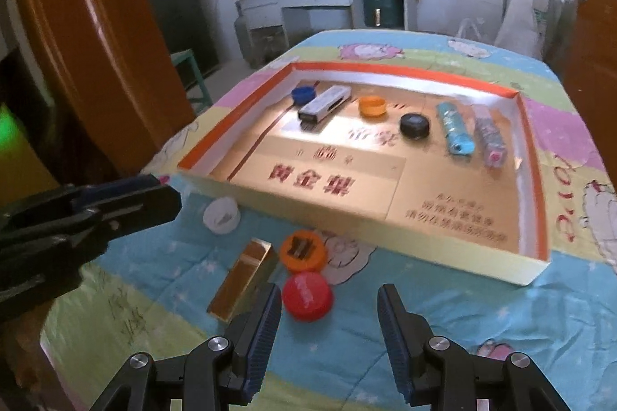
Q: If you stood in front of the camera facing into its lens, which hand would be on the side of the black cap near (415,125): right or left?
A: Left
Q: After swapping the red cap near (308,297) with the black cap near (415,125), is the red cap near (308,297) on the left or right side of the black cap near (415,125), as seen by the camera?
A: Right
Q: Making a collage where they overlap and the real depth order is kept, which of the black cap near (415,125) or the red cap near (308,297) goes behind?
A: The black cap
Q: If the photo were flipped upside down, which of the red cap near (308,297) or the black cap near (415,125) would end up nearer the top edge?
A: The red cap
Q: In a re-render with exponential distance fog, which would show weaker contrast, the black cap near (415,125) or the red cap near (308,297)?
A: The black cap
